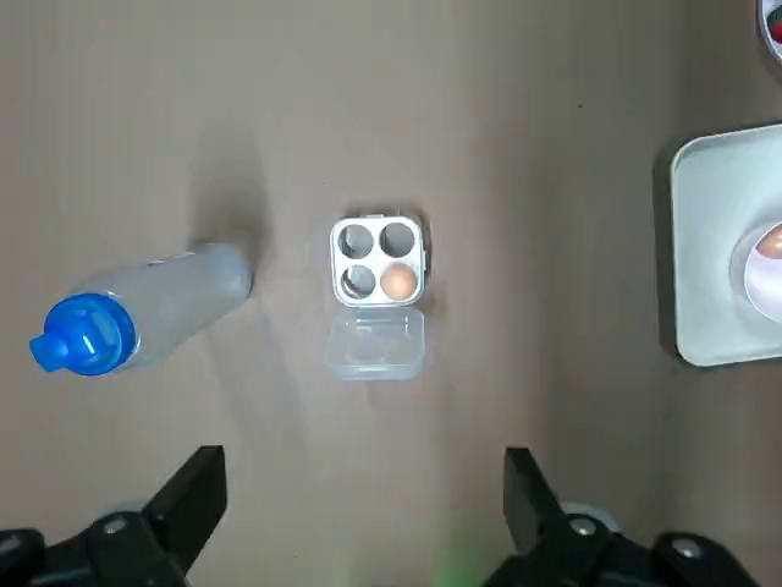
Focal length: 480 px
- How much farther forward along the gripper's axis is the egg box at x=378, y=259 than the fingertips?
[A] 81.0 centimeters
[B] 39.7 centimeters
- [B] 39.7 centimeters
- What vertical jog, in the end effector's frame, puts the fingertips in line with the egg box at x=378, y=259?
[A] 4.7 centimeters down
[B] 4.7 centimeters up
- [B] 4.7 centimeters up
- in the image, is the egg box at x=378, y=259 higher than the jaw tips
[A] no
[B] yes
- [B] yes
